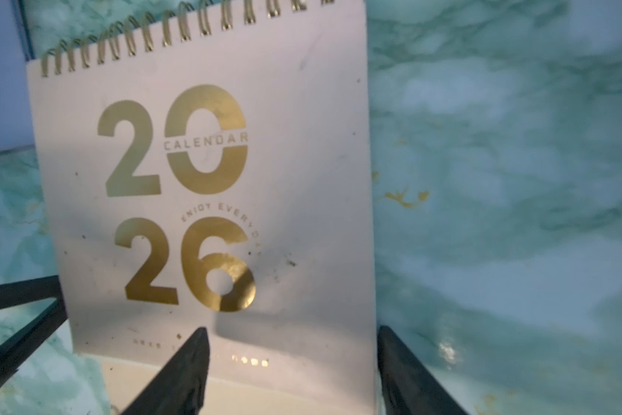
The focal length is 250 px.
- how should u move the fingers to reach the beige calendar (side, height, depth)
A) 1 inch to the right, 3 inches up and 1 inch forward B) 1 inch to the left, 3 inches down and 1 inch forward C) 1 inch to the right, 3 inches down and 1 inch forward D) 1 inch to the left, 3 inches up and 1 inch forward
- D)
